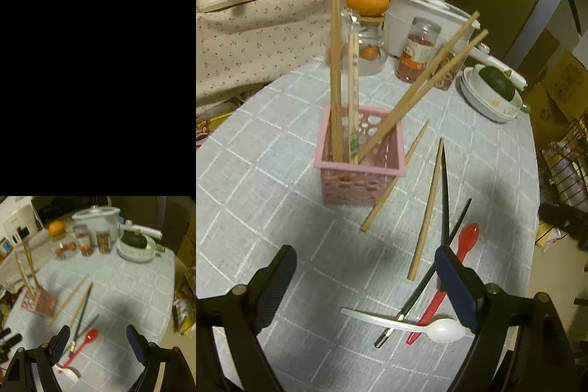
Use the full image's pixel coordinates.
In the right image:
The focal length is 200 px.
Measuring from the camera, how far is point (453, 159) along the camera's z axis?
32.6 centimetres

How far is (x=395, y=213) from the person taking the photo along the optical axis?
0.257m

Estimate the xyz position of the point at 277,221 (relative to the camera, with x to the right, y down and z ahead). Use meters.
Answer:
(-0.134, 0.030, 0.208)

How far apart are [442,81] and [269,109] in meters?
0.356

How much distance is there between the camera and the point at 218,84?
0.312m

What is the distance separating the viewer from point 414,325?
206 mm

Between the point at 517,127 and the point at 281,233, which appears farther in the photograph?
the point at 517,127

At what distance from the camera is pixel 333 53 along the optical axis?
0.455 ft

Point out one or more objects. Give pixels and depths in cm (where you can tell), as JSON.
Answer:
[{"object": "white plastic spoon", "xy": [406, 324], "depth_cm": 19.9}, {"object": "red plastic spoon", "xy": [466, 237], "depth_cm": 25.9}, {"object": "pink perforated plastic basket", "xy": [360, 165]}, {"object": "worktop", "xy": [243, 192], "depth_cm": 20.4}]

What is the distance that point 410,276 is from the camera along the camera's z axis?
0.748 feet

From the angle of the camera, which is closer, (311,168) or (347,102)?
(311,168)

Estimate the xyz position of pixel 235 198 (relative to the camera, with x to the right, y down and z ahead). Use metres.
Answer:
(-0.196, 0.003, 0.199)

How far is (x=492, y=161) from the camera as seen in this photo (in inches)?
14.05

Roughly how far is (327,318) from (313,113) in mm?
290

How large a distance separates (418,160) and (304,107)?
203 mm

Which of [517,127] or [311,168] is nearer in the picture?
[311,168]

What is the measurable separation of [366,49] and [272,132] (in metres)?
0.247

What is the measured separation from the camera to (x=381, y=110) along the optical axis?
0.616ft
